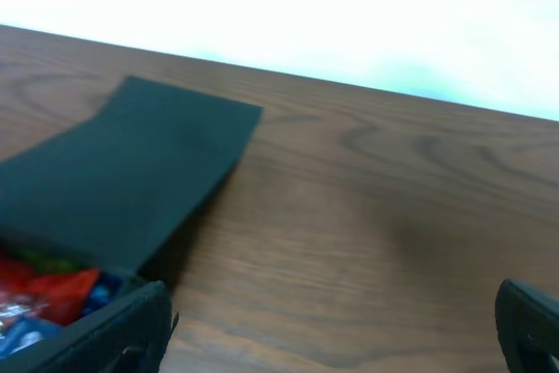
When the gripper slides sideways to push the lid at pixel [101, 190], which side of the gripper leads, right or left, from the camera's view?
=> left
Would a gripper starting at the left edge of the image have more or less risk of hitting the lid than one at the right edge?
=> more
